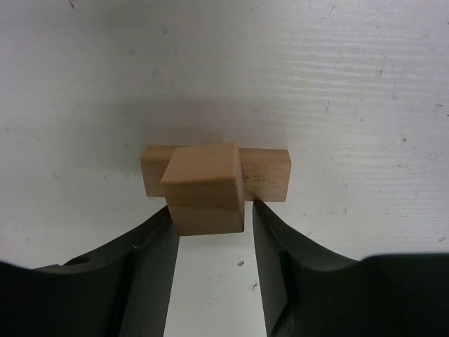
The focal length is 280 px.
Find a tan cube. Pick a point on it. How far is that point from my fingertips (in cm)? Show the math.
Where the fingertips would meet: pixel (216, 206), depth ≈ 14.9 cm
Tan cube: pixel (201, 182), depth ≈ 10.7 cm
Ahead = object depth − fingertip depth = 10.7 − 14.9 = -4.2 cm
Right of the fingertips ≈ -0.4 cm
Down from the fingertips ≈ -1.4 cm
Total distance = √(ahead² + right² + down²) = √((-4.2)² + (-0.4)² + (-1.4)²) = 4.4 cm
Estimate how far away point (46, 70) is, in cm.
12.8
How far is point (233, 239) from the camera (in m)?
0.182
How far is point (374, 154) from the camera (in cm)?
14.4
